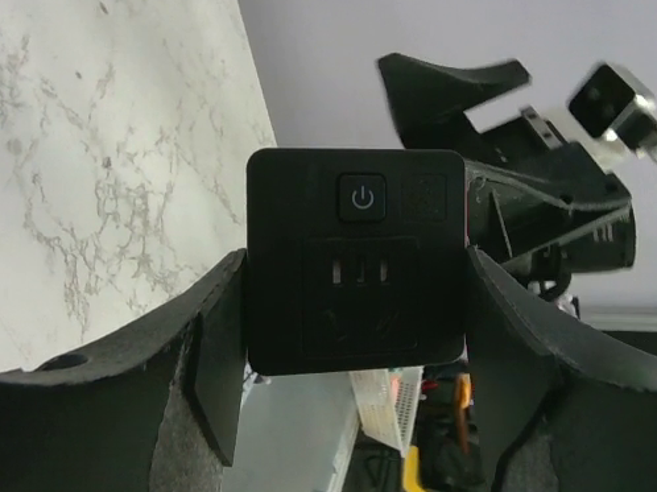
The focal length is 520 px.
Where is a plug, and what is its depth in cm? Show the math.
Pixel: (356, 260)
Endpoints: (248, 262), (465, 262)
Apparent size = 465 - 248 = 217 px
True size ≈ 5.5 cm
Depth = focal length * true size / apparent size = 520 * 5.5 / 217 = 13.2 cm
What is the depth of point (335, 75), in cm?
85.5
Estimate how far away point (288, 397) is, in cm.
86.0
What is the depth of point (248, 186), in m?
0.13
